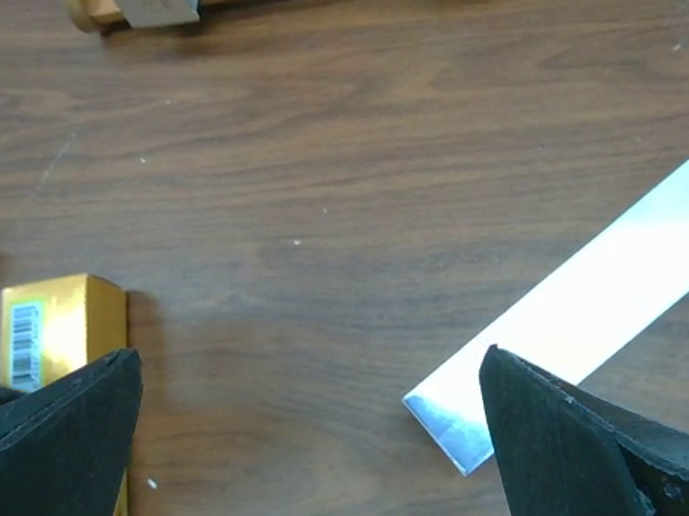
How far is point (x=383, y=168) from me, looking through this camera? Point (x=383, y=168) appears at a camera distance of 30.5 centimeters.
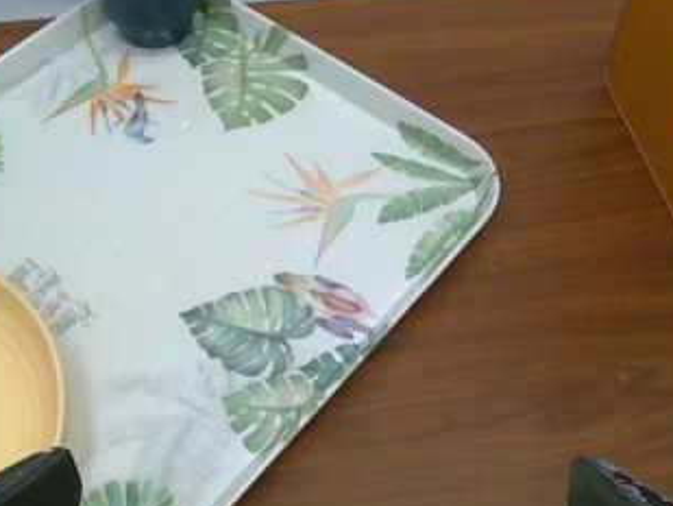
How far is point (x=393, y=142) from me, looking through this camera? Point (x=393, y=142) appears at a camera distance of 53.1 centimeters.
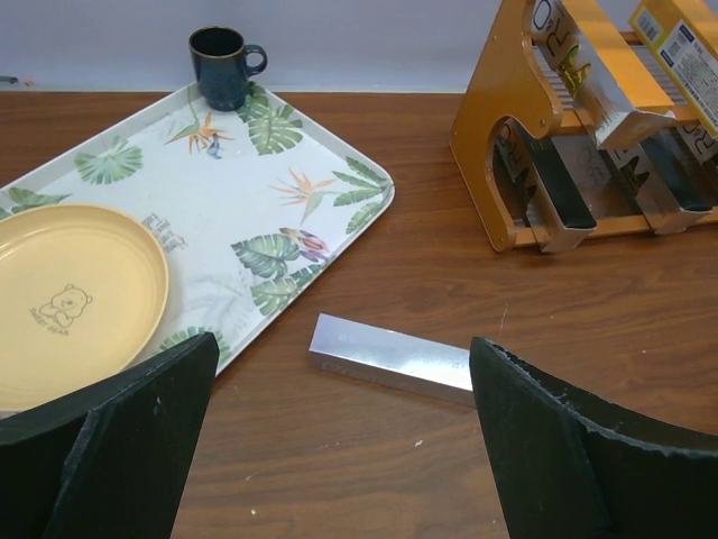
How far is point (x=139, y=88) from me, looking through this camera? Point (x=139, y=88) appears at a camera distance of 57.4 centimeters.
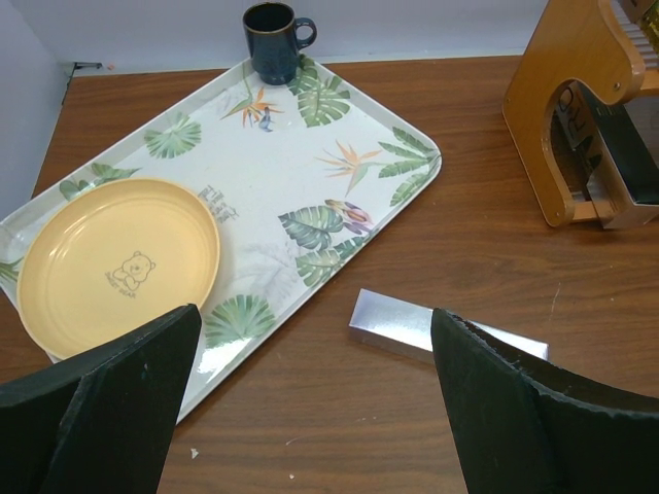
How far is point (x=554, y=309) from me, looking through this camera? Point (x=554, y=309) appears at a camera distance of 39.9 centimeters.
